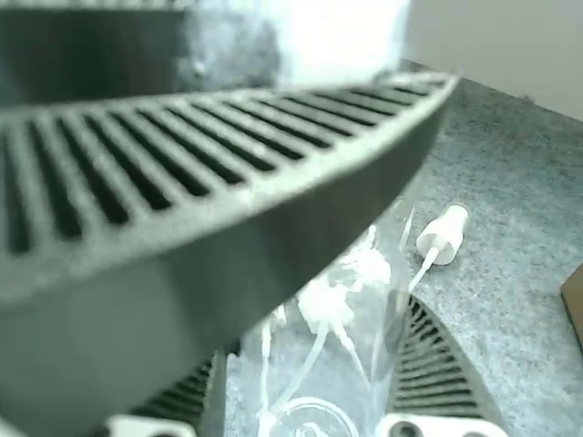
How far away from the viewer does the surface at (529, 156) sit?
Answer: Approximately 33 centimeters
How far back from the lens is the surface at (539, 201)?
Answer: Approximately 30 centimeters
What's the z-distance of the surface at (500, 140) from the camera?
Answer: Approximately 34 centimeters
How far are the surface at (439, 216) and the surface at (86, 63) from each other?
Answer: Approximately 25 centimeters
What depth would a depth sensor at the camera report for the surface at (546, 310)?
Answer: Approximately 23 centimeters
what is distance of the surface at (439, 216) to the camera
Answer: Approximately 27 centimeters
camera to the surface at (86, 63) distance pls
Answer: Approximately 6 centimeters
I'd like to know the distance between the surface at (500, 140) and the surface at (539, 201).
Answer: Approximately 7 centimeters
